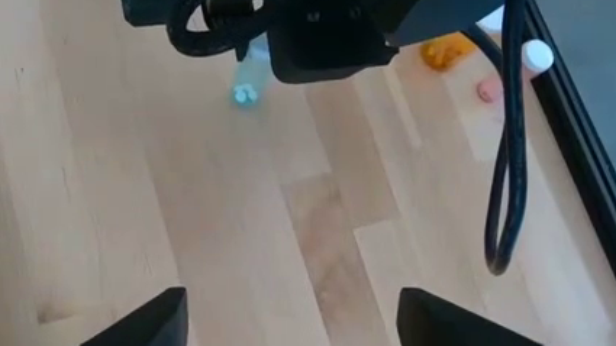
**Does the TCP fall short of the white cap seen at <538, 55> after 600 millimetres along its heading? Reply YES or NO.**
NO

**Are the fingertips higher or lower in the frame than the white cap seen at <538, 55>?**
lower

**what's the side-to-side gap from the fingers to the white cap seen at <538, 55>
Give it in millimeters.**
right 229

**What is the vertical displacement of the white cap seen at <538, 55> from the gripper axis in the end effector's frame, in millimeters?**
up 60

